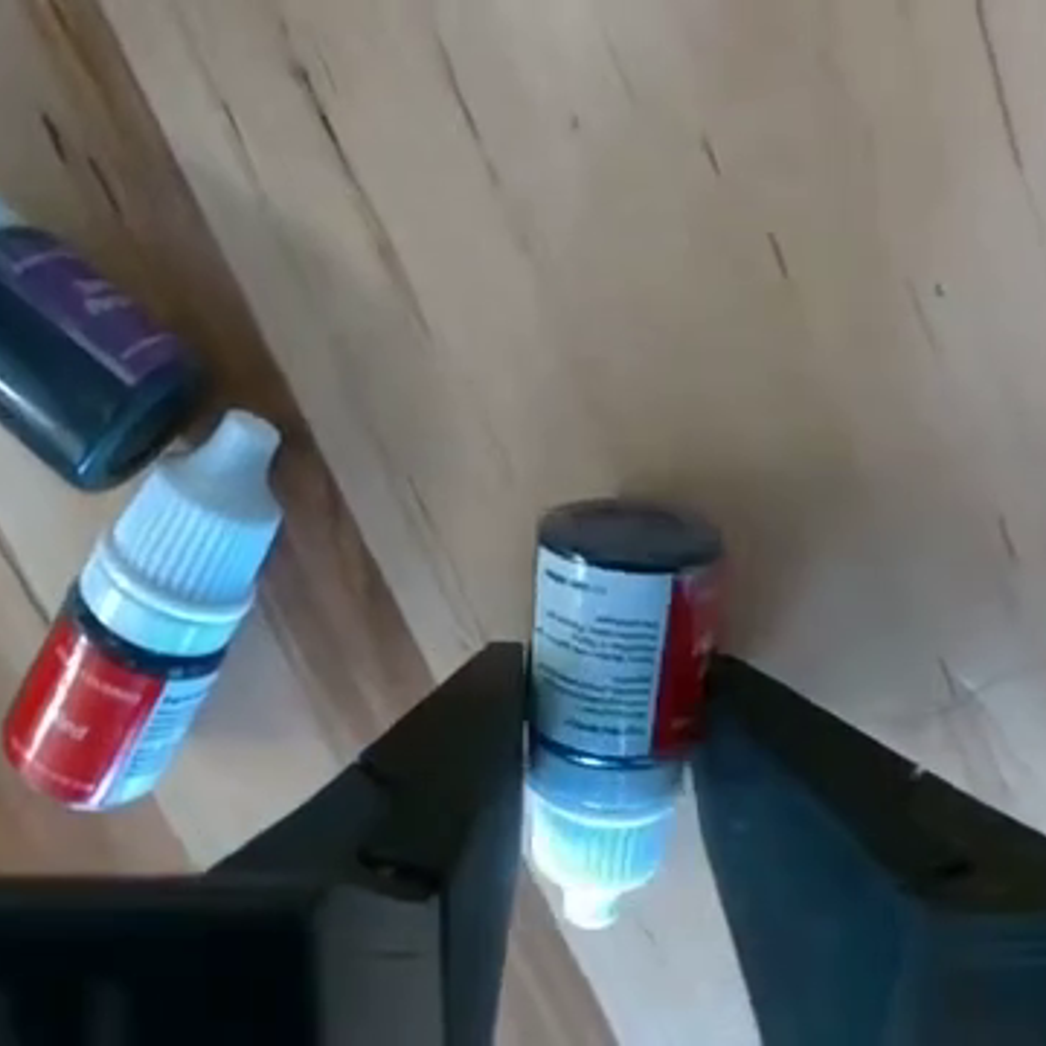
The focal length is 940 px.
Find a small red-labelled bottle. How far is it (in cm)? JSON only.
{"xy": [617, 655], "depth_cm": 8.6}
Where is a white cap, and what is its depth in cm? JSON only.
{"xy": [201, 524], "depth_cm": 9.3}
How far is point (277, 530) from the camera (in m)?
0.105
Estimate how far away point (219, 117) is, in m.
0.094
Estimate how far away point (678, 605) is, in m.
0.085
